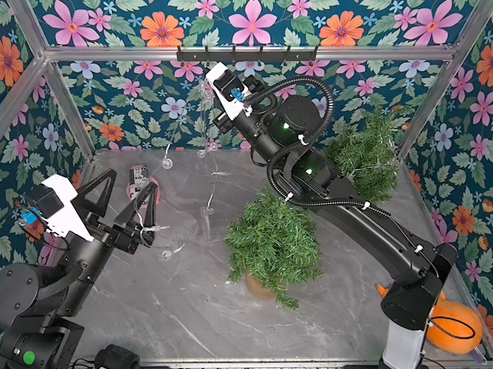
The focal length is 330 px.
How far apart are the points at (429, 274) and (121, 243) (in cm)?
42.0
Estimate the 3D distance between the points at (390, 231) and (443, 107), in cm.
78.5
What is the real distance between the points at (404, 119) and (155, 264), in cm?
98.0
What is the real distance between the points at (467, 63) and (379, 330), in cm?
79.0
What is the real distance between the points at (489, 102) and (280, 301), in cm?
75.2
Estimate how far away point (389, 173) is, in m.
0.836
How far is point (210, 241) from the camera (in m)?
0.985
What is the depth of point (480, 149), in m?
0.890
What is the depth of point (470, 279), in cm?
93.7
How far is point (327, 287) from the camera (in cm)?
90.4
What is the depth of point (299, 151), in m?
0.481
